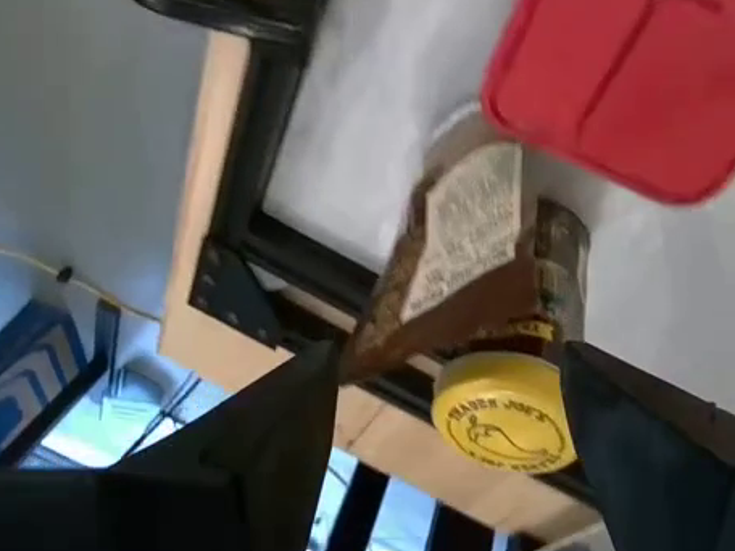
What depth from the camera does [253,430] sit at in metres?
0.068

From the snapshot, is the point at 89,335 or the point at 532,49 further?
the point at 89,335

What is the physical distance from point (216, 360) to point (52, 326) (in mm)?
1941

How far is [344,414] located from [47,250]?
1.816 m

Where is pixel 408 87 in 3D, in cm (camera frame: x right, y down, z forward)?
(1.7, -7.8, 21.7)

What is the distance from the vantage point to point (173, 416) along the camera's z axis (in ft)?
7.423

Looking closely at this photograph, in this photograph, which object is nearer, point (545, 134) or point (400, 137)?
point (545, 134)

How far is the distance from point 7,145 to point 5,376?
80.4 cm

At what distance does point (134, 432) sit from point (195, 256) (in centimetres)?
241.5

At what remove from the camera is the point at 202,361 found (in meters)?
0.397

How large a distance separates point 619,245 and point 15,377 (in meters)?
2.191

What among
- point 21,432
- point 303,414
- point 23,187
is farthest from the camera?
point 21,432

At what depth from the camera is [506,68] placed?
0.122 metres

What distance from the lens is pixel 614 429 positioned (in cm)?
8.0

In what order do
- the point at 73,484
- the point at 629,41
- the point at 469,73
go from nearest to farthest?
the point at 73,484, the point at 629,41, the point at 469,73

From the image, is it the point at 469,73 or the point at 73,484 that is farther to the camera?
the point at 469,73

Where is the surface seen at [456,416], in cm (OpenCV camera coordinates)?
(2.9, 4.5, 16.4)

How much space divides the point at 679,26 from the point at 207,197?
0.237 meters

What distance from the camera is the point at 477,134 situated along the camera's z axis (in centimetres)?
18.4

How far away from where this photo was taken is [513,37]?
11.7 centimetres

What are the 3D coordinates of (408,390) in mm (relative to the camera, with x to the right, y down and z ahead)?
(26, 70, 318)

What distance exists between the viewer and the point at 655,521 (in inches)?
2.75

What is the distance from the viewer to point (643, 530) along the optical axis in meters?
0.073
